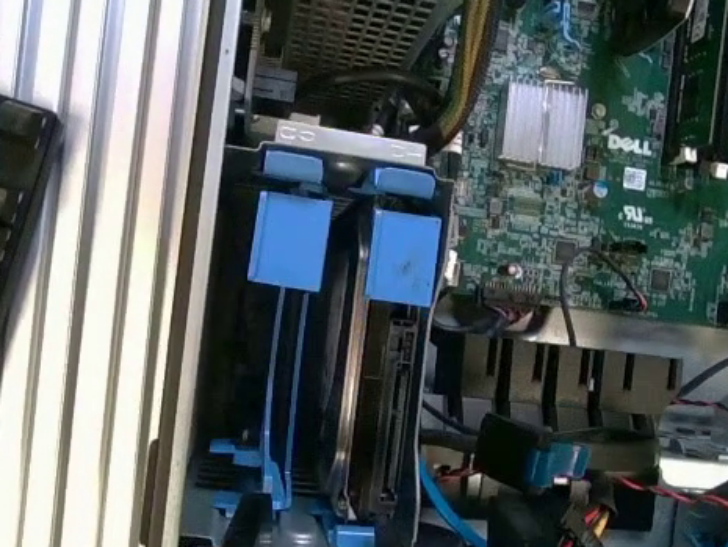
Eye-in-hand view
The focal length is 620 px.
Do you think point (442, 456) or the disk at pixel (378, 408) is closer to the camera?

The disk at pixel (378, 408).

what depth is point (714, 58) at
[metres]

It's roughly 0.330 metres from the lens.

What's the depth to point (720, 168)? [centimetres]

Roughly 34.0 centimetres from the viewpoint.

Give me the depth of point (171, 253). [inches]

It's roughly 12.8 inches from the lens.

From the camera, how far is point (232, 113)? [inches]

Somewhere near 7.6 inches.

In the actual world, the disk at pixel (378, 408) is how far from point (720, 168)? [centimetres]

Approximately 26.1 centimetres.

